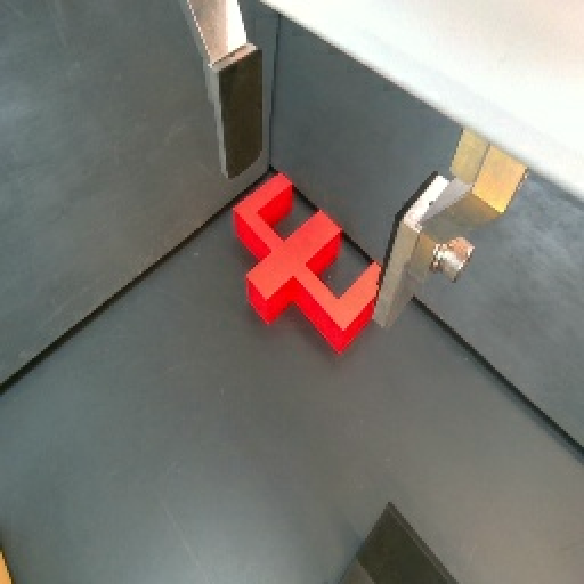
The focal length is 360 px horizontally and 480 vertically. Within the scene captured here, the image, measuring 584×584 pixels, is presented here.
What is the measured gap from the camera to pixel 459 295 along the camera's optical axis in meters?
0.33

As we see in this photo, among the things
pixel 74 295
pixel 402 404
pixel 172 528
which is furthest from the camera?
pixel 74 295

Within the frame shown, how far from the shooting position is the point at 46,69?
308 millimetres

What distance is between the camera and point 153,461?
0.28 m

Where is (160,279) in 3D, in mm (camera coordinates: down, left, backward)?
(-12, 128, -368)

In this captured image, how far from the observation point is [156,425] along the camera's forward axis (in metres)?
0.30

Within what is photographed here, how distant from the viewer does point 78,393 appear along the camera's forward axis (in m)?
0.31

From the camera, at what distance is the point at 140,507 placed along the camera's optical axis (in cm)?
26.7

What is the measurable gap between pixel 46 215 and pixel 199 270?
140 millimetres

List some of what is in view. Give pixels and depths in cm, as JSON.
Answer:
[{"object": "floor", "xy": [138, 286], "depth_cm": 36.4}]

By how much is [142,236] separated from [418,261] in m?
0.31

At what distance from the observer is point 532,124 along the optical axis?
0.06 m

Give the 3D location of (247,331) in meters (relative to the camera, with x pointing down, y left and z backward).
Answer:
(0.027, 0.036, -0.340)

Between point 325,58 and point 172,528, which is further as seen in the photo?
point 325,58

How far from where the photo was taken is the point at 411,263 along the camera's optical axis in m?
0.12

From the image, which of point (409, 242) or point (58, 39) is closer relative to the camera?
point (409, 242)

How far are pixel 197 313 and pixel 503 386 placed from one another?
286 mm

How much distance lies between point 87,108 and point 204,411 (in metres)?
0.23
